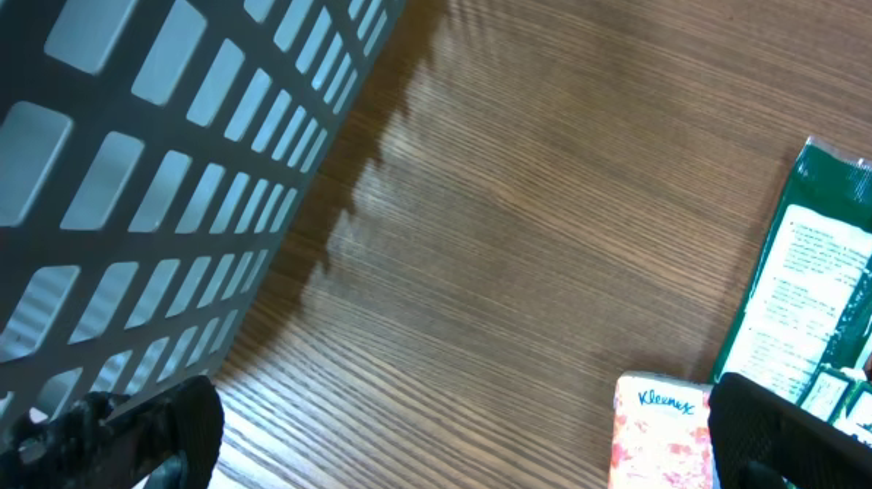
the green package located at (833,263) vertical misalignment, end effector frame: down: 6.5 centimeters
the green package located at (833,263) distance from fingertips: 28.4 centimeters
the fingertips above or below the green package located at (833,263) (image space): below
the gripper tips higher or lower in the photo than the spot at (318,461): higher
